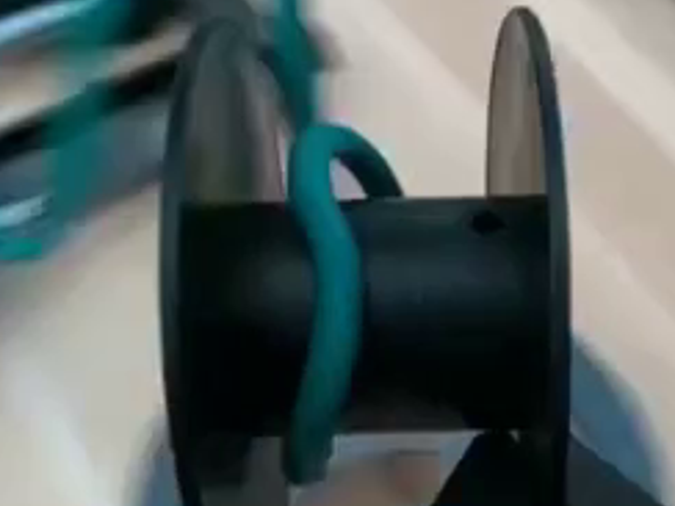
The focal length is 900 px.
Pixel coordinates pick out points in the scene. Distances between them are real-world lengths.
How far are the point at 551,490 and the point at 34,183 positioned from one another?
251 millimetres

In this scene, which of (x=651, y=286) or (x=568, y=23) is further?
(x=568, y=23)

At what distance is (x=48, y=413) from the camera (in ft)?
0.879

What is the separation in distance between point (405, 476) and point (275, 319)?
0.158m

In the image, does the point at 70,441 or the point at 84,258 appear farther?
the point at 84,258

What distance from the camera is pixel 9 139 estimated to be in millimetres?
310

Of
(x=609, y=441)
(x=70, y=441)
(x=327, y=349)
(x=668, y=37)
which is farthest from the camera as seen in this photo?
(x=668, y=37)

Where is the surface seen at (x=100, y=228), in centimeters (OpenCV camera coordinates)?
(-7.6, -0.7, 30.2)

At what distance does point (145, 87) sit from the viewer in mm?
318

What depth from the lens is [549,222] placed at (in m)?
0.089

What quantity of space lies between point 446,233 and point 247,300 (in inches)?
0.94

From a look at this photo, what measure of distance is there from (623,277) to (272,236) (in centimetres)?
19.6

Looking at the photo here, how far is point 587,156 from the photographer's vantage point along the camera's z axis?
0.989 feet

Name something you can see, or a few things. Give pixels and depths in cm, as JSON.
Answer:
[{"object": "black two-flanged plastic spool", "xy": [446, 316], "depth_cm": 9.8}]

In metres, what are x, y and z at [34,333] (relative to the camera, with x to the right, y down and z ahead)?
(-0.091, 0.025, 0.283)

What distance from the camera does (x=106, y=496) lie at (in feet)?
0.828

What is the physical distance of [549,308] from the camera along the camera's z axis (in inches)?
3.45

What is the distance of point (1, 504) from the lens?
10.00 inches
